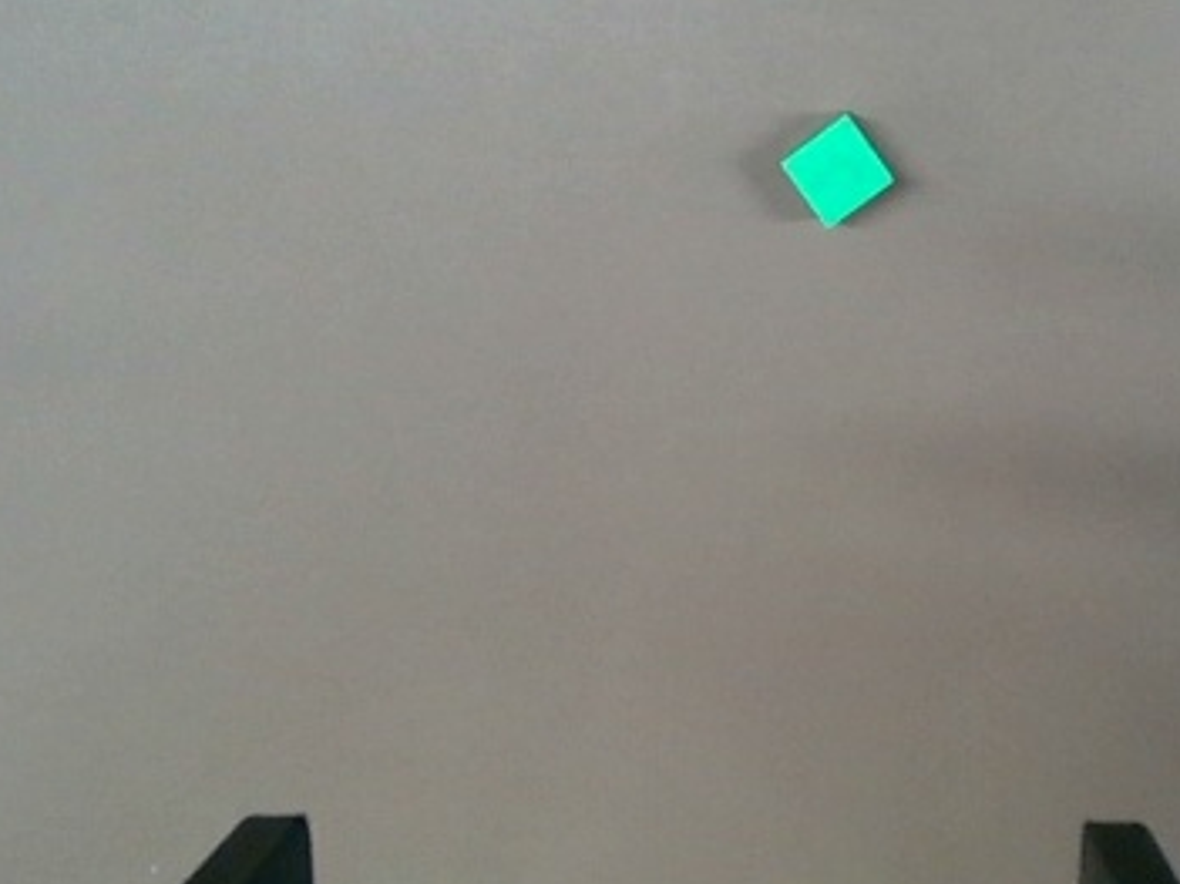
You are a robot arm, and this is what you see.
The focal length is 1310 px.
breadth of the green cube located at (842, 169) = 39 millimeters
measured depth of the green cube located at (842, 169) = 561 millimeters
